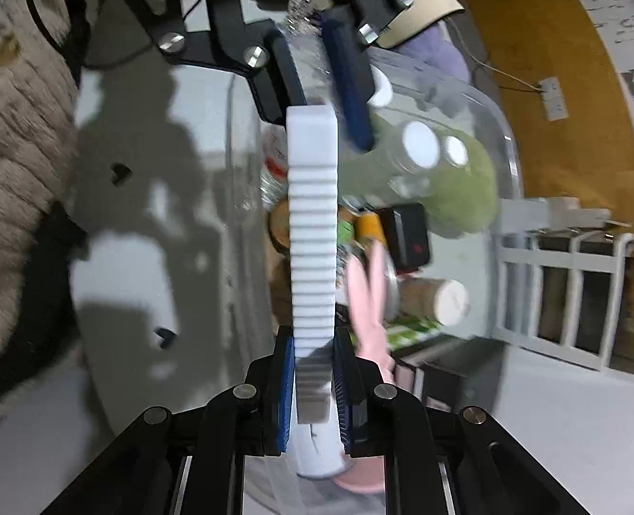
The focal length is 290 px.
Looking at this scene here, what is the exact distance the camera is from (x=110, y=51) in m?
0.24

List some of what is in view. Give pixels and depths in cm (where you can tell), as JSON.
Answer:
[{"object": "long white ribbed bar", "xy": [312, 219], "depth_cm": 9.2}, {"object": "white table", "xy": [135, 266], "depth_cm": 28.8}, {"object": "clear plastic container", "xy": [503, 134]}, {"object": "black box", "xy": [408, 232], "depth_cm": 33.0}, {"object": "green plush", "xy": [464, 190]}]

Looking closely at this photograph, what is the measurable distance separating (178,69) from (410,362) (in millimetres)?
430

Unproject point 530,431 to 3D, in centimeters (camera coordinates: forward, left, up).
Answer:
(25.4, -28.0, -22.6)

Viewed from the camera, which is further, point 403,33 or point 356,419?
point 403,33

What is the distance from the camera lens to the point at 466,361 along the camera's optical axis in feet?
0.77

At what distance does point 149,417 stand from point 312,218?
0.08 m

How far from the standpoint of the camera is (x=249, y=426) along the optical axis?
0.222 feet

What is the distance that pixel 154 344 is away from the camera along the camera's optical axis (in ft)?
0.98

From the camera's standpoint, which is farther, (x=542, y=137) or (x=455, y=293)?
(x=542, y=137)

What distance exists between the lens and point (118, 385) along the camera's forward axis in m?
0.28

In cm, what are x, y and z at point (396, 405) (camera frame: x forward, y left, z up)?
(7.1, -2.2, -4.1)

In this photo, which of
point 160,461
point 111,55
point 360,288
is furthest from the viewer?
point 111,55

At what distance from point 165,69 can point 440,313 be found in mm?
442

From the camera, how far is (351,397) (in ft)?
0.25

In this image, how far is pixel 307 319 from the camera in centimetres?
10.4

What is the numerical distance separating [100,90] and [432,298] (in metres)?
0.47

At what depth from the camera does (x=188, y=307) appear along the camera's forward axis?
31.4 centimetres
